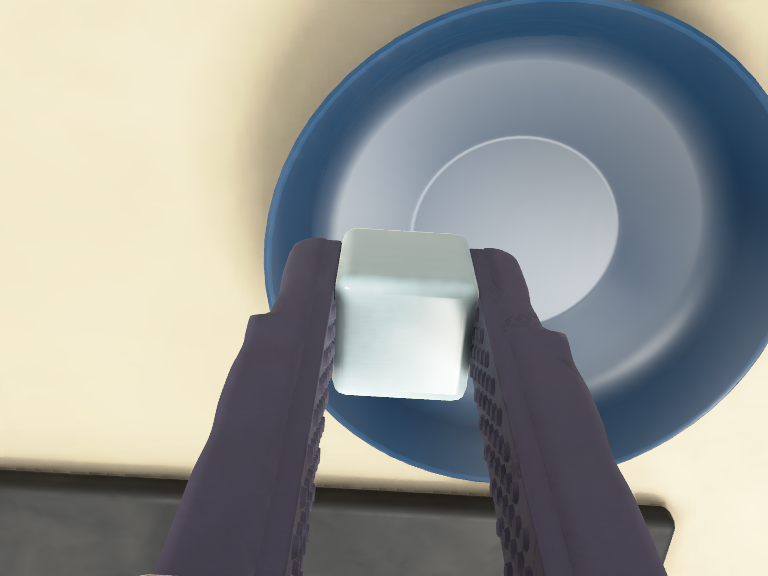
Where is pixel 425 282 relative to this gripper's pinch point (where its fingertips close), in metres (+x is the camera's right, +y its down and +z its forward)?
(0.004, 0.002, -0.029)

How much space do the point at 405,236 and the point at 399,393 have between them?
34 millimetres

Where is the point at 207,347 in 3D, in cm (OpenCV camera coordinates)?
(-9.1, 3.1, 37.6)

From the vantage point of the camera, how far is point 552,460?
0.098 m

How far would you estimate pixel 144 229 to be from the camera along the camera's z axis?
1.138 feet

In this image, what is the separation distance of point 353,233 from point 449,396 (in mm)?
40

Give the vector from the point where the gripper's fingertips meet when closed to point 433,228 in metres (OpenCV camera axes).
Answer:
(0.019, -0.025, 0.169)

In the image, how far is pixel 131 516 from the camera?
0.404 metres

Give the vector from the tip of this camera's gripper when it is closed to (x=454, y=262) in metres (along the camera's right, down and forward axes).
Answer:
(0.010, -0.003, -0.021)

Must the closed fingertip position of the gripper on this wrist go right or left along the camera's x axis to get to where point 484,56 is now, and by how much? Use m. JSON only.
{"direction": "right", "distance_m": 0.036}

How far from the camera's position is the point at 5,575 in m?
0.426

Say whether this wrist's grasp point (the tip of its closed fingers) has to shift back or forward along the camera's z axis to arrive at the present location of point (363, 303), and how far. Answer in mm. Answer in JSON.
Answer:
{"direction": "back", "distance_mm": 28}

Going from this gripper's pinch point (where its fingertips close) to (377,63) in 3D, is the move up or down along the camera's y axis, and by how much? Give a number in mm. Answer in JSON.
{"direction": "up", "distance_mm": 79}

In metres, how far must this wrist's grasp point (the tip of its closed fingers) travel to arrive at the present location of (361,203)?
0.161

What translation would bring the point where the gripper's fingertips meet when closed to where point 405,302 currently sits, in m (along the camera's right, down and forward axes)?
(0.000, 0.005, -0.029)

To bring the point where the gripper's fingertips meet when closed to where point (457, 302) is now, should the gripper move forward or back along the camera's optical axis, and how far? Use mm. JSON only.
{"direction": "back", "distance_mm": 29}

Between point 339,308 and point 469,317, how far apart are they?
1.00 inches

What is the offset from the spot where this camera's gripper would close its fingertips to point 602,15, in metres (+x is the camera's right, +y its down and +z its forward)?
(0.074, -0.095, 0.093)

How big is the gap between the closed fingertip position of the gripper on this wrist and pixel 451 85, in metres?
0.156

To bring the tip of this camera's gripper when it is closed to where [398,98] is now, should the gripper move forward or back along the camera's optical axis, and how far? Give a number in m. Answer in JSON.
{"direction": "forward", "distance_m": 0.132}
